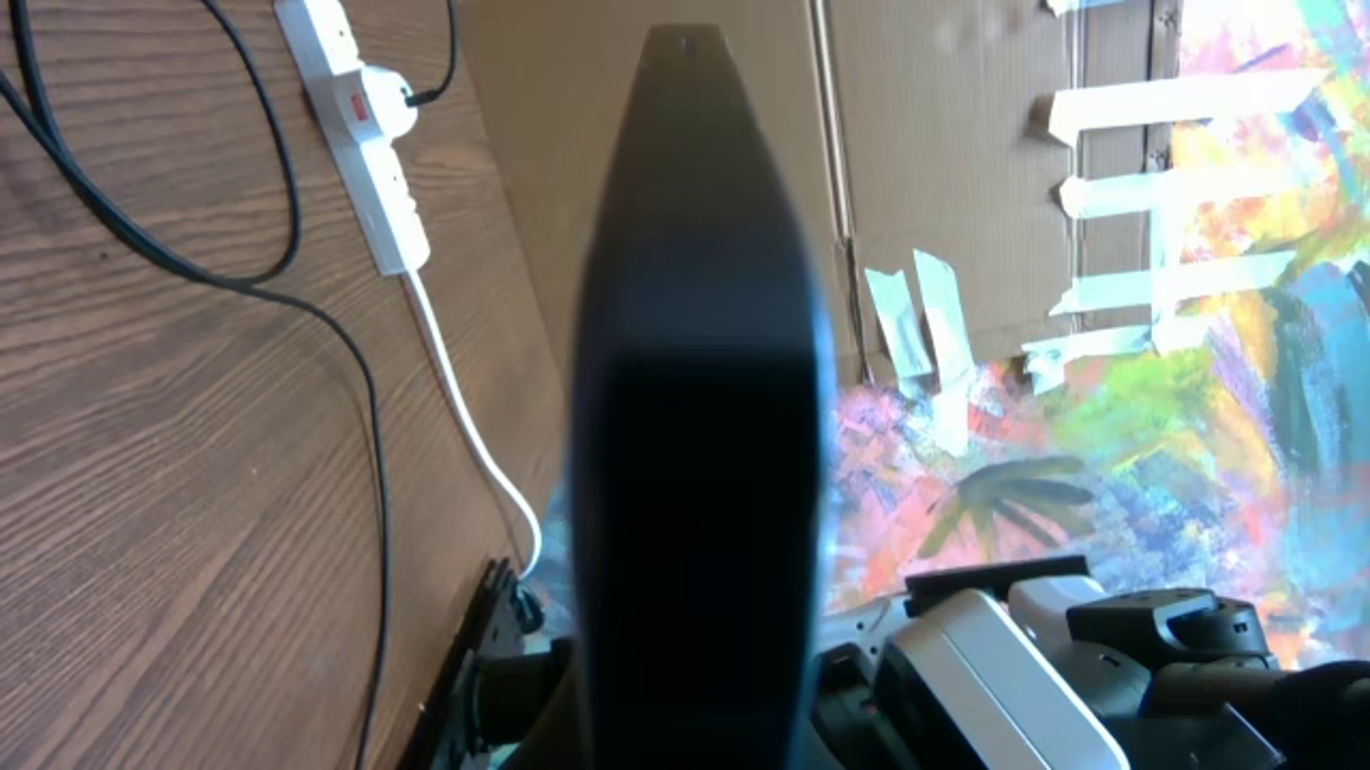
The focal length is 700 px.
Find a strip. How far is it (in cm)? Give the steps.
Position in the image: (1257, 93)
Edges: (1048, 119), (1310, 90)
Apparent size = √((1310 - 1048)² + (119 - 90)²) = 264 px
True size ≈ 32.6 cm
Depth = focal length · true size / apparent size = 700 · 32.6 / 264 = 86.4 cm
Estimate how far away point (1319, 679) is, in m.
0.175
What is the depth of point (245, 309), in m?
0.398
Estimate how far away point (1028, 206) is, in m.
0.925
